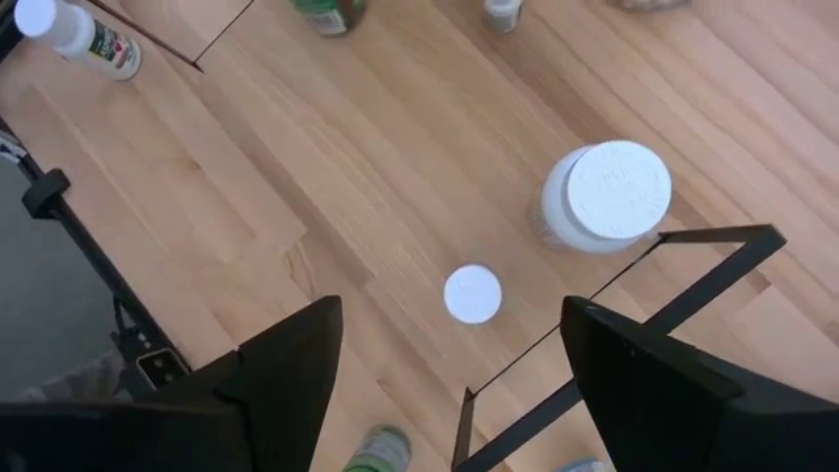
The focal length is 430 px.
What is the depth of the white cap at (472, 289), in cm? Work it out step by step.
True size ~ 3.8 cm
Endpoints: (472, 265), (472, 323)
Size in the image = 323 - 265 = 58 px
Depth = focal length * true size / size in the image = 430 * 3.8 / 58 = 28.2 cm
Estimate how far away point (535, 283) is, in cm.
35.1
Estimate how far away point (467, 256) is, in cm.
36.0
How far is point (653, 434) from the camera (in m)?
0.073
